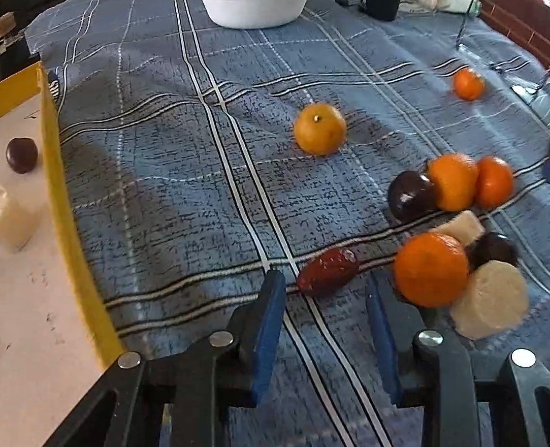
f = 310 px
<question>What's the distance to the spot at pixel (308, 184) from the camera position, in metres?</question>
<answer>0.188m</answer>
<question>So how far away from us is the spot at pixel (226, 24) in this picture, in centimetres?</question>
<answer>29.0cm</answer>
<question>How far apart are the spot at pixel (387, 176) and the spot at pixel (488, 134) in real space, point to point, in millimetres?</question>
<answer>127mm</answer>
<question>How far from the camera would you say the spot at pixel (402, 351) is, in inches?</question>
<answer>2.8in</answer>
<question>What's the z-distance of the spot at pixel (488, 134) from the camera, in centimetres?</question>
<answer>22.2cm</answer>
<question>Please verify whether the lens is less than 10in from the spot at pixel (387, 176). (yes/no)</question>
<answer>Yes</answer>
